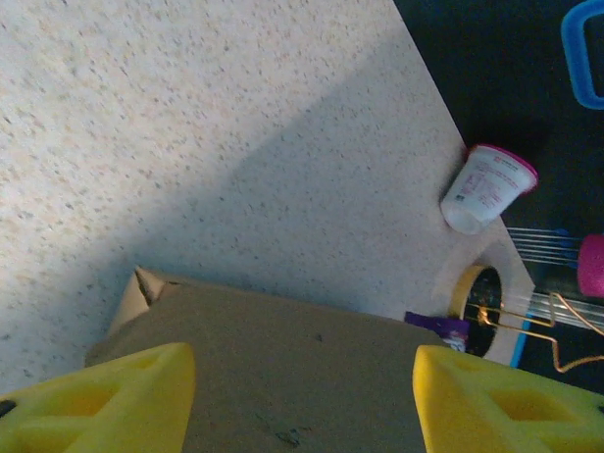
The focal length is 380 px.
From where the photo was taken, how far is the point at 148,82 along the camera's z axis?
9.92 inches

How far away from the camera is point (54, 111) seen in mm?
218

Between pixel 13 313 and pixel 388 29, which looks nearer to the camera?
pixel 13 313

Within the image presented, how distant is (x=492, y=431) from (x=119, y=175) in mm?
248

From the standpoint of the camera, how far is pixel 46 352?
0.746 ft

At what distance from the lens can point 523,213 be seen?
630 millimetres

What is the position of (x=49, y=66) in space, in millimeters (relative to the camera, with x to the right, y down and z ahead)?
(-145, -92, 214)

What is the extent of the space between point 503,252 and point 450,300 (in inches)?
7.68

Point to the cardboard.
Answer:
[298,363]

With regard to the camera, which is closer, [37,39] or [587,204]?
[37,39]

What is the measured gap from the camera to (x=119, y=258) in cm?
25.1

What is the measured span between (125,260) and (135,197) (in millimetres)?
43

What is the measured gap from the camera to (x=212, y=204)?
29.2 centimetres

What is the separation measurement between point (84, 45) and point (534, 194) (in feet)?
1.976

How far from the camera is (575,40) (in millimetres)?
368

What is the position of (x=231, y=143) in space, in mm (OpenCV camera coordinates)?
(-55, -65, 298)

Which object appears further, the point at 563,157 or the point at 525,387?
the point at 563,157

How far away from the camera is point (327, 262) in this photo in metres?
0.384
